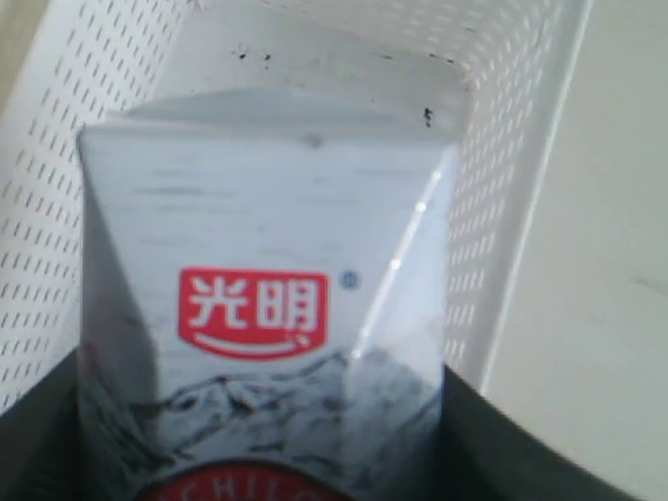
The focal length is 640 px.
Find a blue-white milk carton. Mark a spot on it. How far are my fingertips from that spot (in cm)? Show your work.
Where the fingertips would meet: pixel (256, 383), depth ≈ 12.0 cm
Blue-white milk carton: pixel (263, 345), depth ≈ 7.5 cm
Forward = object depth - fingertip depth = 7.5 - 12.0 = -4.5 cm
Right of the fingertips ≈ 0.0 cm
Down from the fingertips ≈ -1.7 cm
Straight-line distance = √(forward² + right² + down²) = √((-4.5)² + 0.0² + (-1.7)²) = 4.8 cm
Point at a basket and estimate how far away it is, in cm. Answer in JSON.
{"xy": [223, 57], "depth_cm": 27.4}
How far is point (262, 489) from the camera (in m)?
0.073
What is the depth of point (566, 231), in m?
0.254
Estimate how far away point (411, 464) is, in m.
0.082
